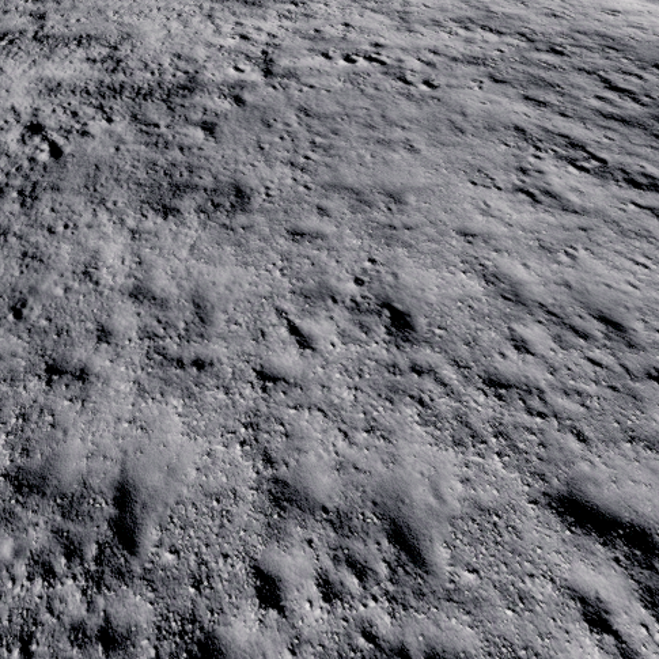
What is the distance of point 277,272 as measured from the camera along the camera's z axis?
387 inches

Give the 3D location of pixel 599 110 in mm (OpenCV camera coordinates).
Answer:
(8783, -7131, 13445)

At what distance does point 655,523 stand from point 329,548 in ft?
15.0

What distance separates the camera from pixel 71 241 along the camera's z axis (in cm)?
1095

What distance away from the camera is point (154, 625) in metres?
5.94

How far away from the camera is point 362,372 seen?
26.4 ft

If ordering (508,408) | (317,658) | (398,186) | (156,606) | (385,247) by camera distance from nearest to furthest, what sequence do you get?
1. (317,658)
2. (156,606)
3. (508,408)
4. (385,247)
5. (398,186)

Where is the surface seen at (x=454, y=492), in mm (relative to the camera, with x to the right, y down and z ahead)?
(1867, 2399, 6662)

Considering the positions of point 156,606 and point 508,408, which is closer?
point 156,606

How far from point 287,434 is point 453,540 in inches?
116

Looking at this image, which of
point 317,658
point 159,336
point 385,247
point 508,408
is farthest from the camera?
point 385,247

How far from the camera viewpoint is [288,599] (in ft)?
19.7

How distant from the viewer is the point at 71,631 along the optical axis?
5.97m

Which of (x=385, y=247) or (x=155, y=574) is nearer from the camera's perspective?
(x=155, y=574)

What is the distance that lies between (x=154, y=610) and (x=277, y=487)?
84.2 inches

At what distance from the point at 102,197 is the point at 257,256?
212 inches

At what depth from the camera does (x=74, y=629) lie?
19.6ft

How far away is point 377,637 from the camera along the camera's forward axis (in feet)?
18.7

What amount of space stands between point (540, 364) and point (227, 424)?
5.66 meters

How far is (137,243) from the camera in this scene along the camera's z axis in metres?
10.7

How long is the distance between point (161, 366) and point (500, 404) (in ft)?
20.5

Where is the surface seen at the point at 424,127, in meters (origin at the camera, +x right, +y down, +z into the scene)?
(3.05, -6.53, 13.43)

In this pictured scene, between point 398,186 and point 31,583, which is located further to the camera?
point 398,186
